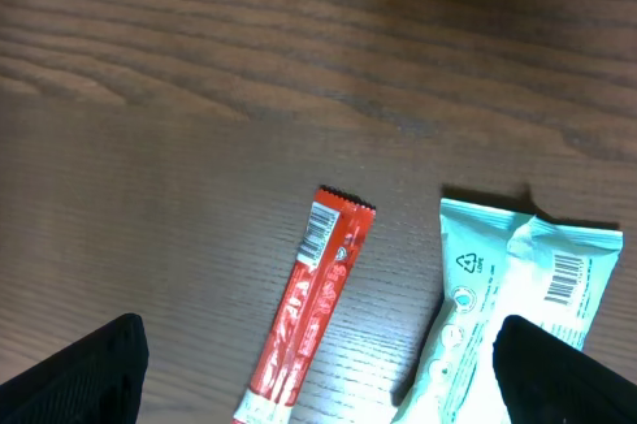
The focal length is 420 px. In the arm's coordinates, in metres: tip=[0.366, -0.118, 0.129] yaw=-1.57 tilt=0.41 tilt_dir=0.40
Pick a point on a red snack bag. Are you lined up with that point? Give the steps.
Red snack bag: pixel (341, 220)
Spot straight below the gripper: (355, 235)
Offset right in the image ≈ -0.008 m
Offset up in the image ≈ 0.008 m
Image right, in the arm's axes = (cos(yaw), sin(yaw)) = (cos(-1.57), sin(-1.57)) = (0.001, -1.000)
Image up, in the arm's axes = (-sin(yaw), cos(yaw)) = (1.000, 0.001)
Move = offset right × image right + offset up × image up = -0.008 × (0.001, -1.000) + 0.008 × (1.000, 0.001) = (0.008, 0.008) m
Target = tip + move = (0.366, -0.118) + (0.008, 0.008) = (0.374, -0.110) m
Length of the move = √(0.008² + 0.008²) = 0.011 m
Lined up (within 0.02 m)? 0.011 < 0.02, so yes
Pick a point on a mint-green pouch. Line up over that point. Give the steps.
Mint-green pouch: pixel (528, 267)
Spot straight below the gripper: (355, 235)
Offset right in the image ≈ 0.081 m
Offset up in the image ≈ -0.007 m
Image right, in the arm's axes = (cos(yaw), sin(yaw)) = (cos(-1.57), sin(-1.57)) = (0.001, -1.000)
Image up, in the arm's axes = (-sin(yaw), cos(yaw)) = (1.000, 0.001)
Move = offset right × image right + offset up × image up = 0.081 × (0.001, -1.000) + (-0.007) × (1.000, 0.001) = (-0.007, -0.081) m
Target = tip + move = (0.366, -0.118) + (-0.007, -0.081) = (0.359, -0.199) m
Length of the move = √((-0.007)² + (-0.081)²) = 0.081 m
Already lined up (within 0.02 m)? 0.081 ≥ 0.02, so no
